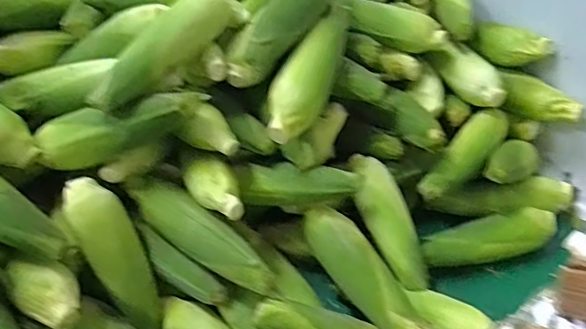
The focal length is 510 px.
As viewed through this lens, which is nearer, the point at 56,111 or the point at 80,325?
the point at 80,325

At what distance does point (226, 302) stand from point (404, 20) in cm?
48.2

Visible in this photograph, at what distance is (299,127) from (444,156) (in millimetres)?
234

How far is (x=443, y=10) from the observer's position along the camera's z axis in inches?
32.71

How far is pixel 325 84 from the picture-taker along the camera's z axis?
0.681 metres

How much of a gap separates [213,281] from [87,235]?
6.42 inches

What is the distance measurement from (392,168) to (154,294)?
1.269 ft

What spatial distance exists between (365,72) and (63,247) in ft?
1.484

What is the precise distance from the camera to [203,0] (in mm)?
659

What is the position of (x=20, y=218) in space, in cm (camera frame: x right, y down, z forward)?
(-30.9, 6.3, 60.8)

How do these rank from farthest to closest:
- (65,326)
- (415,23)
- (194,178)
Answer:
(415,23) → (194,178) → (65,326)

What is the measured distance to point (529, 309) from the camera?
0.413 meters

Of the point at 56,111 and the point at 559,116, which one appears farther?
the point at 559,116

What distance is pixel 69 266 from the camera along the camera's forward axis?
643 mm

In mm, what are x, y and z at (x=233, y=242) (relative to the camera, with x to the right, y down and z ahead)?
(-72, 95, 623)

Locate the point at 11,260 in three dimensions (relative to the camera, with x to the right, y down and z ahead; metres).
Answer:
(-0.330, 0.113, 0.626)

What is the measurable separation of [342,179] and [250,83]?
17.8 centimetres

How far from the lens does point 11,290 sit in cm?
61.8

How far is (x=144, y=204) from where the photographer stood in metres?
0.694

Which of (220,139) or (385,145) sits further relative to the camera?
(385,145)

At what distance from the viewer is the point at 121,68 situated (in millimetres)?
618

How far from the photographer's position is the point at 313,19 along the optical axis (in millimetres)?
709

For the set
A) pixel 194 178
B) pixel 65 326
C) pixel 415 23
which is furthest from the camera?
pixel 415 23
